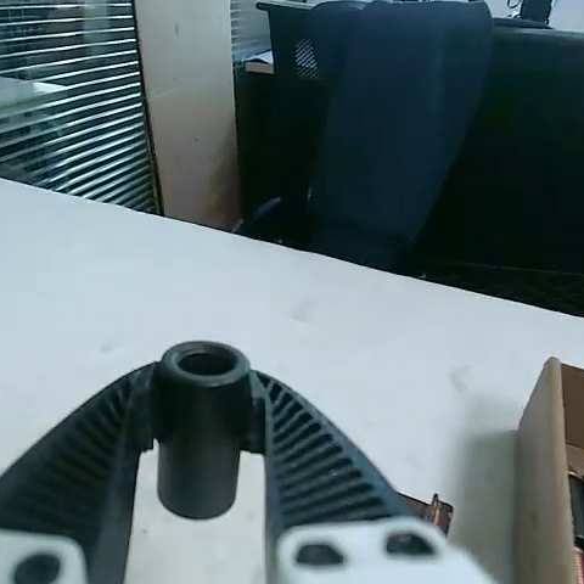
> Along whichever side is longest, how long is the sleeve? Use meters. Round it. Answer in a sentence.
From one end to the other, the sleeve is roughly 0.04 meters.
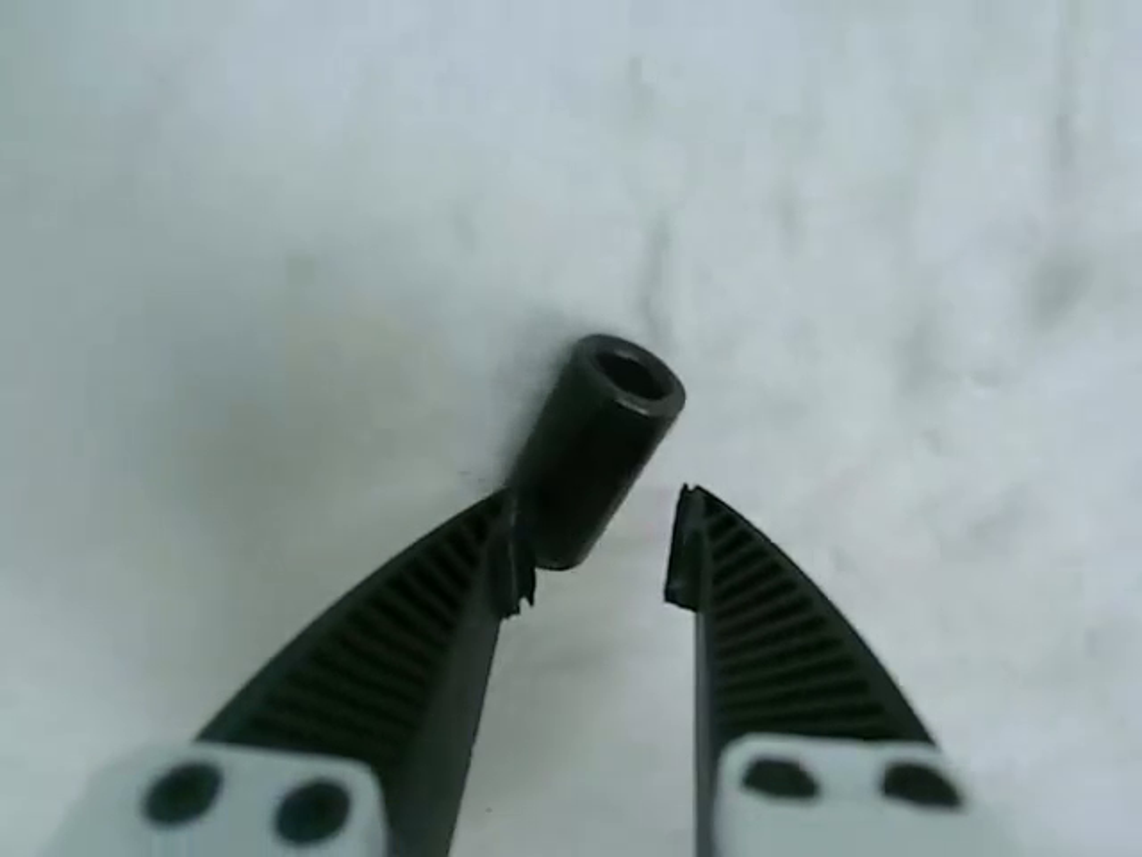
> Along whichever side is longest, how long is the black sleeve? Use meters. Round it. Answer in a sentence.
From one end to the other, the black sleeve is roughly 0.04 meters.
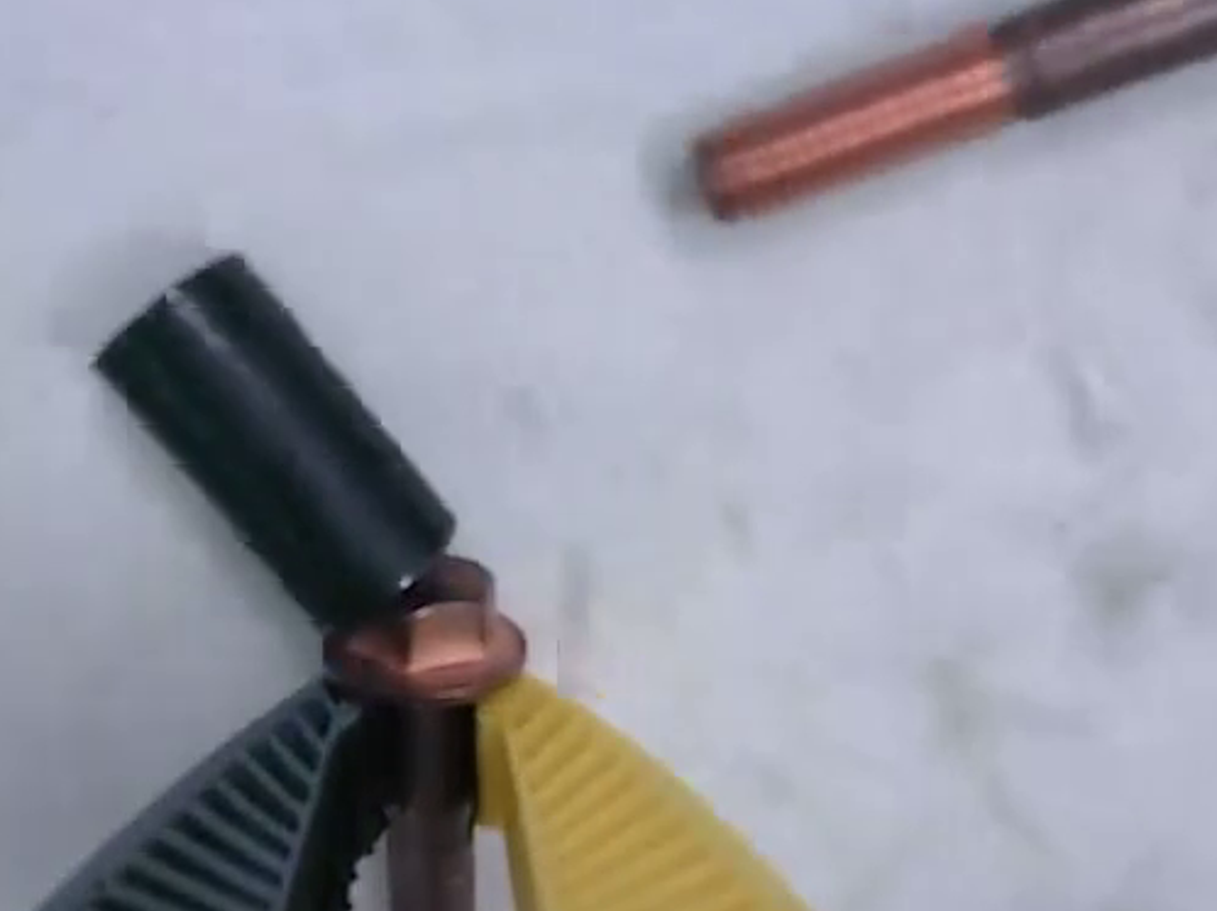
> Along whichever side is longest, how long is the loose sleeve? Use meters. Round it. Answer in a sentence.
From one end to the other, the loose sleeve is roughly 0.04 meters.
